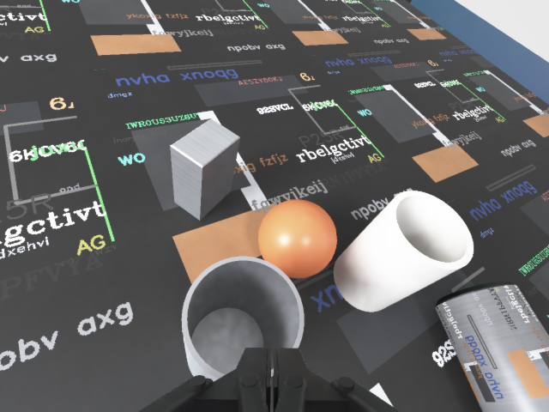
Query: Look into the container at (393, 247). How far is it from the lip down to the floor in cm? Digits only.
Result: 10
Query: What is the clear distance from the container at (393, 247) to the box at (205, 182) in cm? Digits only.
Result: 13
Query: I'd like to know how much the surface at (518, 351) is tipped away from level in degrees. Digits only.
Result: 33
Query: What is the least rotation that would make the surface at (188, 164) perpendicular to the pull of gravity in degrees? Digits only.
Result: 89
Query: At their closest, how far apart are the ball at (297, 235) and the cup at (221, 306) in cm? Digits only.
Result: 3
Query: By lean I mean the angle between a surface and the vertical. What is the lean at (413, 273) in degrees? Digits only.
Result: 0
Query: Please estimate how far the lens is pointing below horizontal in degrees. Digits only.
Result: 53
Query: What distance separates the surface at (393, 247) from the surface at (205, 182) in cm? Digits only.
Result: 15
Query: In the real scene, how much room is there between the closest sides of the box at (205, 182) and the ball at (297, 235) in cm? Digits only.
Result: 5
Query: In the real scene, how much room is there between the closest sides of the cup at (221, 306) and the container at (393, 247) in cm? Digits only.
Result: 8
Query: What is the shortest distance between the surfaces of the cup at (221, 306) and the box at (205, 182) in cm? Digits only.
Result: 8
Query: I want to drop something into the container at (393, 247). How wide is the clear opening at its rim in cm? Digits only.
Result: 5
